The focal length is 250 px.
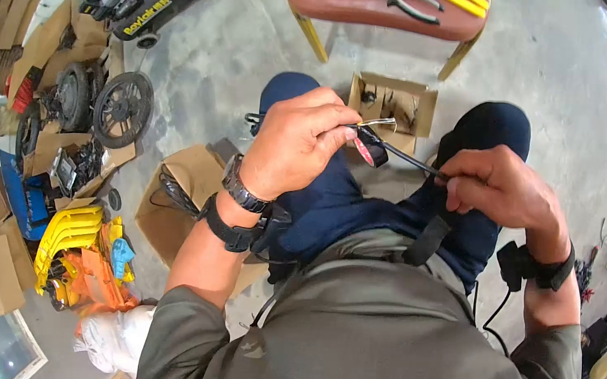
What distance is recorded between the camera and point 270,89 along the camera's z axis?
43.5cm

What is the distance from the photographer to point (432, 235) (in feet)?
1.034

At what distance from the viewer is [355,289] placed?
0.869ft

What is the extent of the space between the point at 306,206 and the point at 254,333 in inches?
8.55

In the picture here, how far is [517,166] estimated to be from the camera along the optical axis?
170mm

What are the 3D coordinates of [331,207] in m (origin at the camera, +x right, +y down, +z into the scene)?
(0.045, 0.029, 0.408)

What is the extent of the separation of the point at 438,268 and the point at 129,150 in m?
1.361

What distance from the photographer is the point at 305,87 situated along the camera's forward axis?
1.386ft

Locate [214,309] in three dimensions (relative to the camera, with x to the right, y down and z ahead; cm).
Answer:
(-11.2, 14.3, 27.1)

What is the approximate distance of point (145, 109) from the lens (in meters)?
0.996

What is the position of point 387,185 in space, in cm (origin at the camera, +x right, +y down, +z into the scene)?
(27.5, -1.3, 80.6)

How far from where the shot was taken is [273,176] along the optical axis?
0.781 feet

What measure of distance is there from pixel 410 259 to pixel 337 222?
134mm

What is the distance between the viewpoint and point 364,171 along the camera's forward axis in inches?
32.07

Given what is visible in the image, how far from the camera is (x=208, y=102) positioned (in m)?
0.949

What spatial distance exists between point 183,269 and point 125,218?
1429mm
